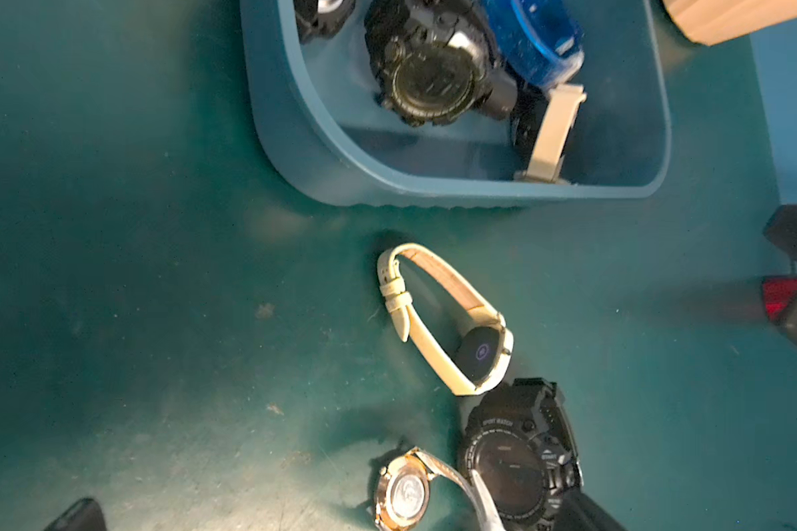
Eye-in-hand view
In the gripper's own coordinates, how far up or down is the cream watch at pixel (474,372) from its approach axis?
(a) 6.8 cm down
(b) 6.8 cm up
a
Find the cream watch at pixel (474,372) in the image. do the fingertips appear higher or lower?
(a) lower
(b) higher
a
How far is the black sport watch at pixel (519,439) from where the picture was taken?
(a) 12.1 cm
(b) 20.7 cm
b
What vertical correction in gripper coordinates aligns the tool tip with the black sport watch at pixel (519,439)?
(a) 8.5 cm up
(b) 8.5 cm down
b
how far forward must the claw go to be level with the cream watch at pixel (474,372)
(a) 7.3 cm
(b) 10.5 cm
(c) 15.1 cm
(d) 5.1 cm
b
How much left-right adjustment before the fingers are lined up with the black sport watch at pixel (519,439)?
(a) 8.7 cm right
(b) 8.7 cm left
a
